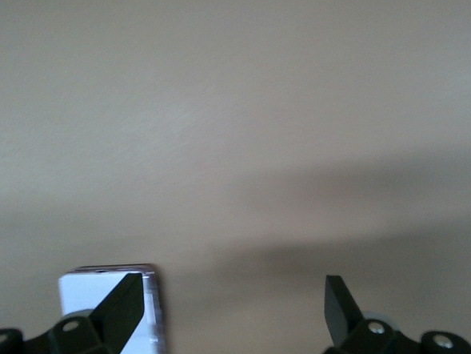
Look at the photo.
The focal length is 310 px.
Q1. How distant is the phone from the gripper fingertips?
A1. 14.5cm

